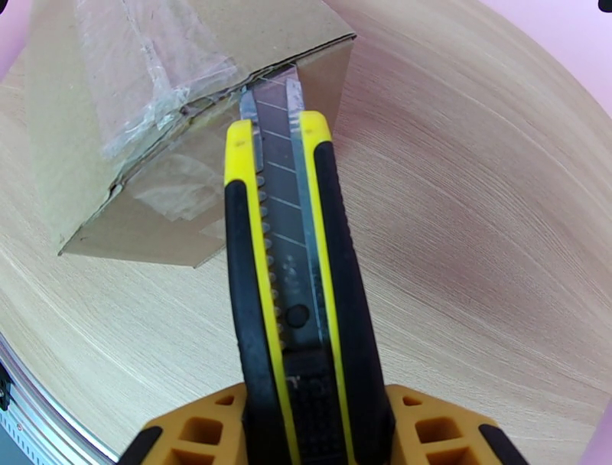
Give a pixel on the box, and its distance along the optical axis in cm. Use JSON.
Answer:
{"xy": [154, 115], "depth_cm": 8.2}

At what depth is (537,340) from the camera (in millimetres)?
256

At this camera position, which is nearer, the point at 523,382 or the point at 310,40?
the point at 310,40

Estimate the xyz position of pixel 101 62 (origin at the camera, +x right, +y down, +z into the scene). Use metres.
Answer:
(-0.082, -0.068, 0.085)

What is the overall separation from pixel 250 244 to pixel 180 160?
0.158ft

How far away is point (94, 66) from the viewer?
85mm

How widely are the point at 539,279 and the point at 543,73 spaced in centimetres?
28.4

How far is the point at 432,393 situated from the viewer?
0.244 meters

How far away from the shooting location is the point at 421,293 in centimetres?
25.4

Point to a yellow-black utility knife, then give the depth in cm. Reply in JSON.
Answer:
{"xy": [291, 268], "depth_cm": 7.7}

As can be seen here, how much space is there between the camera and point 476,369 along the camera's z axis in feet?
0.817

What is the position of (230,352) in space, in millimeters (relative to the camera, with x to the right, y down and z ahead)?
(-68, 90, 238)

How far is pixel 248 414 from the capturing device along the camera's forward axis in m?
0.071

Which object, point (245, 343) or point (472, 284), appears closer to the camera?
point (245, 343)

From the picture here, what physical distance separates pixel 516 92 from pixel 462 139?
12.5 centimetres

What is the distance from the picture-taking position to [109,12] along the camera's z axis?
9.0cm

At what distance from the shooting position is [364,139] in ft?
0.872

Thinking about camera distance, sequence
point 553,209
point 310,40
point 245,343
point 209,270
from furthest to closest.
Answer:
point 553,209 → point 209,270 → point 310,40 → point 245,343

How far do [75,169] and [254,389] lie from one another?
0.088 m
